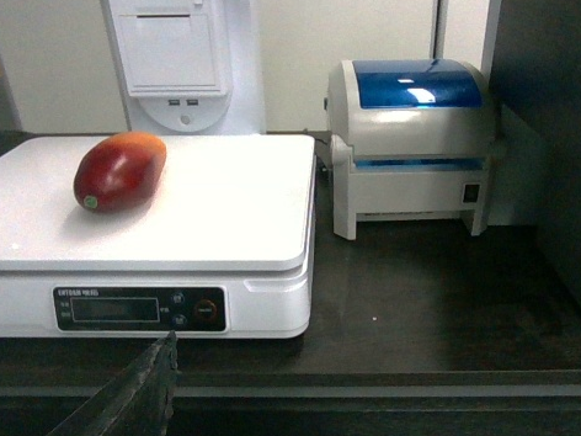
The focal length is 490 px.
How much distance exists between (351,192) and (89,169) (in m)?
0.252

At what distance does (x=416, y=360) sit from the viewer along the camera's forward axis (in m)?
0.387

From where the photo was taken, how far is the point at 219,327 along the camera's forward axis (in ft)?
1.256

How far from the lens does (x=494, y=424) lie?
39.8 cm

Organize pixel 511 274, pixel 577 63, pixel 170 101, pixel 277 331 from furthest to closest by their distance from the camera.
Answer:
1. pixel 170 101
2. pixel 511 274
3. pixel 277 331
4. pixel 577 63

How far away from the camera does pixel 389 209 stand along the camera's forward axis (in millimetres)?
536

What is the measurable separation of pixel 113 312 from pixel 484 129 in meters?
0.379

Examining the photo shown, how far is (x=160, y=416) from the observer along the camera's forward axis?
93mm

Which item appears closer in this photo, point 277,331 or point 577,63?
point 577,63

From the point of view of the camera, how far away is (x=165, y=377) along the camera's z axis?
0.095 m

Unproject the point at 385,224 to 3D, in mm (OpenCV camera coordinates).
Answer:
(114, 9, 588)

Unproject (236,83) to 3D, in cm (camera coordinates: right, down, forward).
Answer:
(-6.8, -17.4, 66.2)

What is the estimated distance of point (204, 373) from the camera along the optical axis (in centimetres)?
38.6

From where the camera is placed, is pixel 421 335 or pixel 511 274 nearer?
pixel 421 335

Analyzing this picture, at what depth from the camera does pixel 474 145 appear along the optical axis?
49.6 cm

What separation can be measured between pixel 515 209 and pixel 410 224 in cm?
11.8

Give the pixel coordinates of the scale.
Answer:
(233, 216)

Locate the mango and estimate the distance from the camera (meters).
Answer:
(118,171), 0.411 meters

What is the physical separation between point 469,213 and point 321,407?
0.284 m
